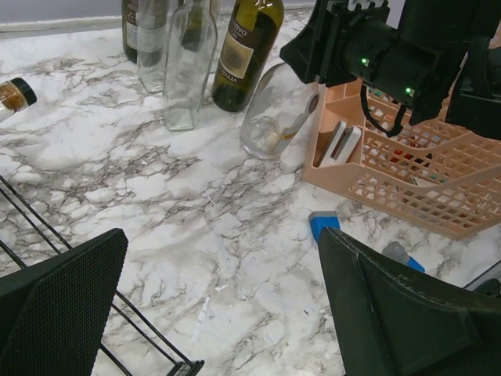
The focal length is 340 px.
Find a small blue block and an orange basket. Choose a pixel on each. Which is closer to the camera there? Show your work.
Small blue block: pixel (323, 219), depth ≈ 54.2 cm
Orange basket: pixel (491, 183), depth ≈ 49.2 cm
Comparison: 49.2 < 54.2
Answer: orange basket
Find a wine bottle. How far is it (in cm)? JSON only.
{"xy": [127, 34], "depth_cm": 57.1}
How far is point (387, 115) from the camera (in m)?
0.648
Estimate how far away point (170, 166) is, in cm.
53.7
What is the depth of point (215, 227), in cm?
50.9
